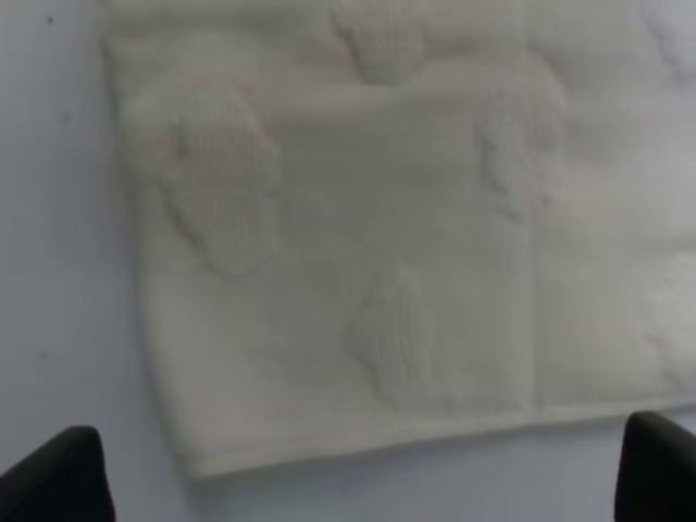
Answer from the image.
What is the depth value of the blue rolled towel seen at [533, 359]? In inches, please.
no blue rolled towel visible

